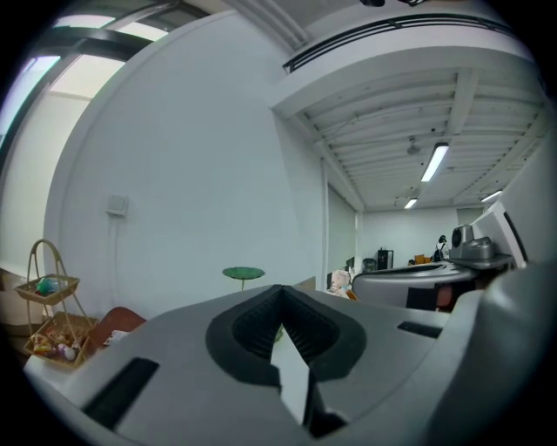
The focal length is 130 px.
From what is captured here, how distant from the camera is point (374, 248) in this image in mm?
4413

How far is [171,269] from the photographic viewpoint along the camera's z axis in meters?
0.489

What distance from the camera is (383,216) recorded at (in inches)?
172.93

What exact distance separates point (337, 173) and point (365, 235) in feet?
11.815

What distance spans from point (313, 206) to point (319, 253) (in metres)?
0.629

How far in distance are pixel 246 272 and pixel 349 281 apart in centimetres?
297.0

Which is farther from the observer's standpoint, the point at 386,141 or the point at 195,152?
the point at 386,141

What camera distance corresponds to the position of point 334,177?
2.439 m

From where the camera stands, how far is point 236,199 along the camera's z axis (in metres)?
0.783

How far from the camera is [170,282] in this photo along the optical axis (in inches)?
18.60

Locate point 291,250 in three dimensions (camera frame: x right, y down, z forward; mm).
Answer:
(107, 273, 1197)

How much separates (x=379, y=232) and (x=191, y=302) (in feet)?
18.978

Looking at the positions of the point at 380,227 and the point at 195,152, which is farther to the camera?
the point at 380,227

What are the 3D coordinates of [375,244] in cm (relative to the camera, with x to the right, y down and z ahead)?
(368.4, 90.6, 441.5)

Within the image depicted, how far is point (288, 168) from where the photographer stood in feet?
4.024

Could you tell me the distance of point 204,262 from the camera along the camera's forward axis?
2.007 ft

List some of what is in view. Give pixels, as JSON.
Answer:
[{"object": "basket", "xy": [50, 322]}]

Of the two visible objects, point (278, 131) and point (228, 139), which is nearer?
point (228, 139)
